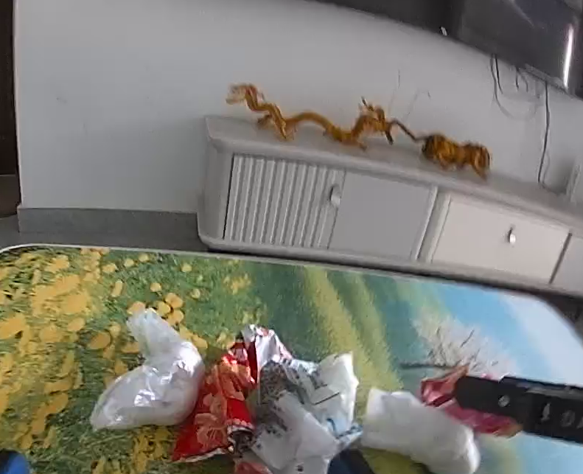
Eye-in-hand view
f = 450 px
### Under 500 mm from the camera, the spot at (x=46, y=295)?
Yes.

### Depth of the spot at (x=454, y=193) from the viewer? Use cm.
125.6 cm.

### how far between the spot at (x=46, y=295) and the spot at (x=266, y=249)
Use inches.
36.6 in.

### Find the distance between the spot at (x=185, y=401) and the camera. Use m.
0.206 m.

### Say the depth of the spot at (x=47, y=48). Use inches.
44.7 in.

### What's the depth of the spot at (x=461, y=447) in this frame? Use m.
0.207 m.

